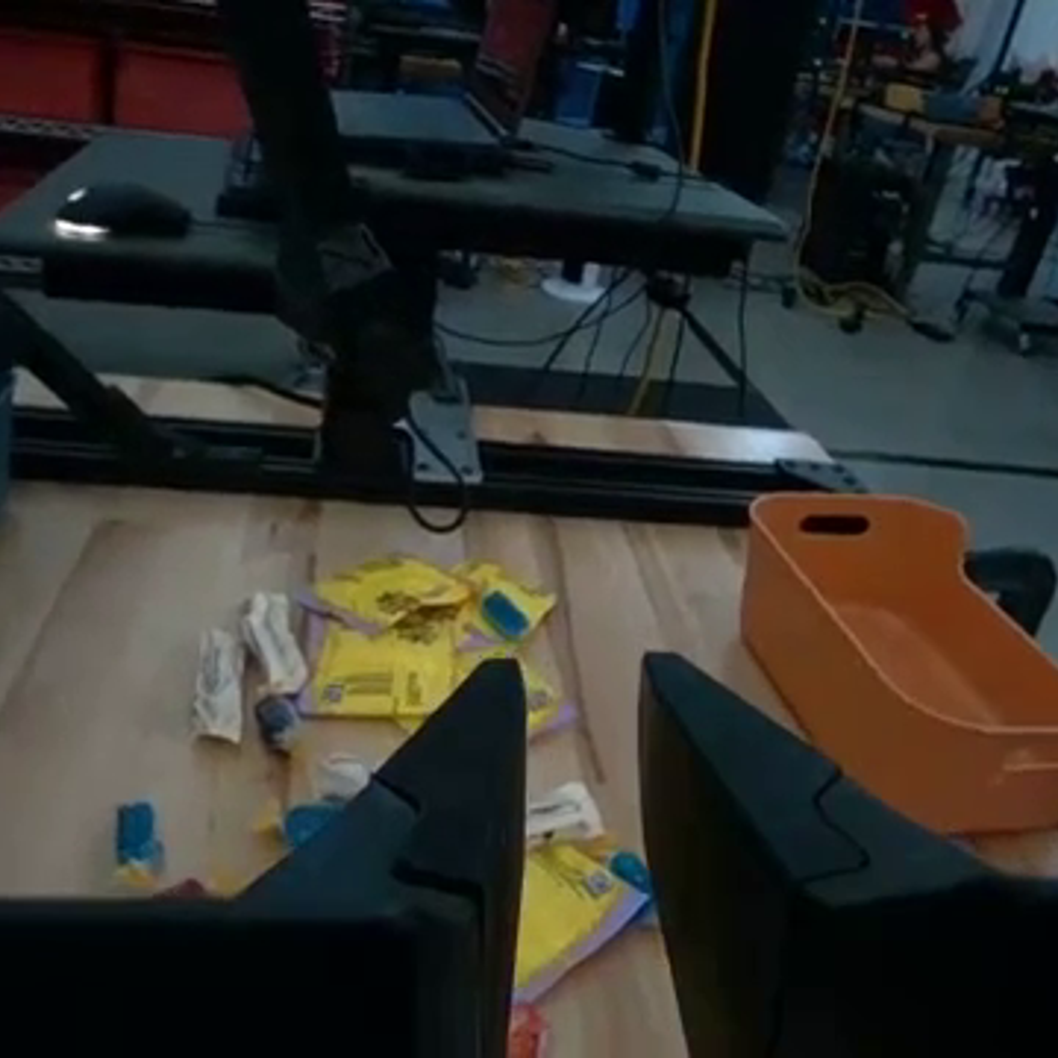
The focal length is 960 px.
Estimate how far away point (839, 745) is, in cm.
46.3
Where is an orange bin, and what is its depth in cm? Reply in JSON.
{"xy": [933, 724], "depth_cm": 40.2}
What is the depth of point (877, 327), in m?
4.35
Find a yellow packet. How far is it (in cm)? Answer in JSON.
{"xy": [395, 586], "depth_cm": 54.2}
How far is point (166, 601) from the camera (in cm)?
53.3
